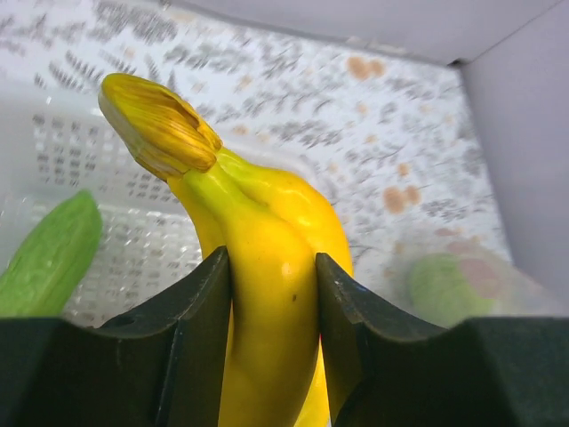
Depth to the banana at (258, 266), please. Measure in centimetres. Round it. Estimated at 12 centimetres.
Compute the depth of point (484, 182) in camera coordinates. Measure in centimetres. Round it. It's roughly 59 centimetres from the lens.
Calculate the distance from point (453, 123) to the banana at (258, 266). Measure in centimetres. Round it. Straight line: 59 centimetres.
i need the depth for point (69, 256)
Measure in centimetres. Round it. 24 centimetres or so.
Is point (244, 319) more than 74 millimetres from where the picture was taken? yes
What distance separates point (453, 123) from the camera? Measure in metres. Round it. About 0.59 metres from the camera.
